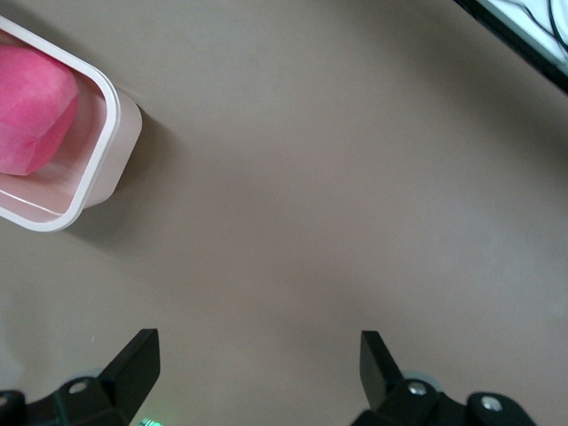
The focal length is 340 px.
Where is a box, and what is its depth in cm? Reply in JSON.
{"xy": [111, 124], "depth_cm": 44.3}
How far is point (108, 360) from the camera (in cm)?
64.5
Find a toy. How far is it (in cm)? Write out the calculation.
Position in the image: (30, 106)
Opposite edges: (39, 51), (39, 169)
Apparent span = 169 - 51 = 118 px
Physical span ~ 16.8 cm
Distance = focal length * physical span / apparent span = 340 * 16.8 / 118 = 48.4 cm
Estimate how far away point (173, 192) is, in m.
0.59
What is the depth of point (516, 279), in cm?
60.1
